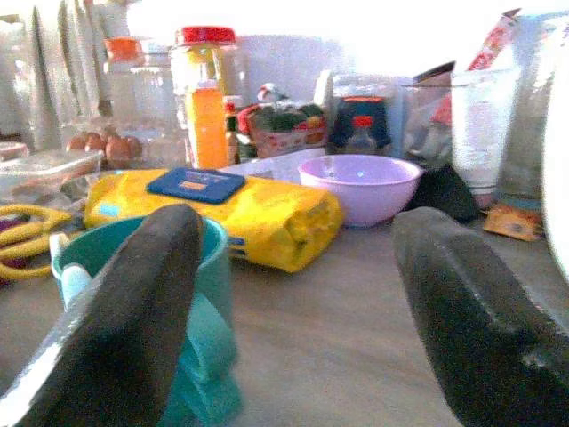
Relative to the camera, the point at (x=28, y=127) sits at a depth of 103.4 cm.
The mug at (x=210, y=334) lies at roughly 14.3 cm from the camera.
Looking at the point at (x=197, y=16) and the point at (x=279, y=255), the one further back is the point at (x=197, y=16).
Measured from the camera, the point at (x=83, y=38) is 79.6 cm away.
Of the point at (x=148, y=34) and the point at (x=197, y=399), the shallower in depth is the point at (x=197, y=399).
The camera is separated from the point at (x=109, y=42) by 73.0 cm.
